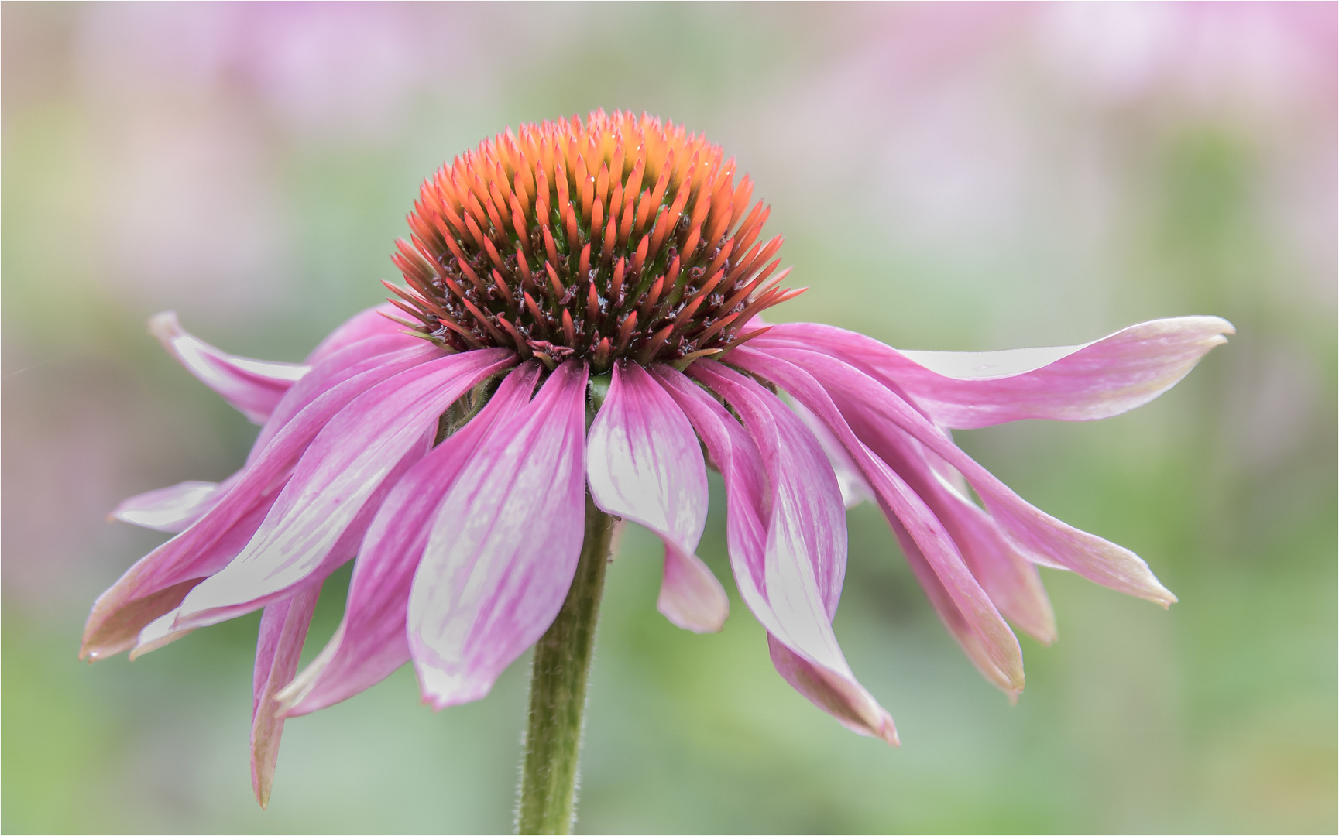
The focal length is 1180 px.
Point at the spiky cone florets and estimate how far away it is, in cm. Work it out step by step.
Position in the image: (588, 248)
Edges: (399, 248), (781, 240)
Apparent span = sqrt((781 - 399)^2 + (248 - 240)^2) = 382 px
Actual span: about 3.3 cm
Depth = focal length * actual span / apparent span = 1180 * 3.3 / 382 = 10.2 cm
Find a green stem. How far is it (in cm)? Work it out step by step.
Position in the image: (563, 689)
Edges: (536, 830), (589, 496)
Apparent span = sqrt((589 - 536)^2 + (830 - 496)^2) = 338 px
Actual span: about 2.7 cm
Depth = focal length * actual span / apparent span = 1180 * 2.7 / 338 = 9.4 cm
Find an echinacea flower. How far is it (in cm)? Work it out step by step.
Position in the image: (620, 424)
Edges: (114, 512), (1230, 328)
Apparent span = sqrt((1230 - 114)^2 + (512 - 328)^2) = 1131 px
Actual span: about 9.1 cm
Depth = focal length * actual span / apparent span = 1180 * 9.1 / 1131 = 9.5 cm
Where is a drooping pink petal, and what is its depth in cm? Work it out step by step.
Position in the image: (1026, 369)
Edges: (757, 345), (1223, 341)
Apparent span = sqrt((1223 - 757)^2 + (345 - 341)^2) = 466 px
Actual span: about 4.0 cm
Depth = focal length * actual span / apparent span = 1180 * 4.0 / 466 = 10.1 cm
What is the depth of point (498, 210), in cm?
10.3
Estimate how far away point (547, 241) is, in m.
0.10
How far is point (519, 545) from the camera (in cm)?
8.0
